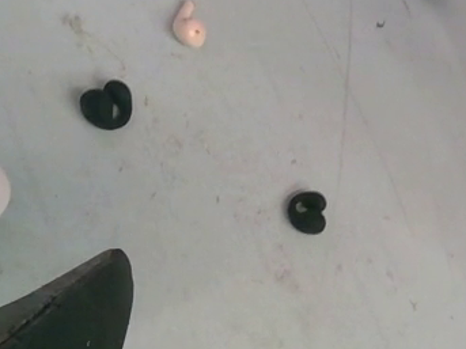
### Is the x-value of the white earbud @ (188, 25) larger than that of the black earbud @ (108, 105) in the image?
Yes.

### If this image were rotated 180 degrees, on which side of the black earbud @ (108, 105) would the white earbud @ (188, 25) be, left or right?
Left.

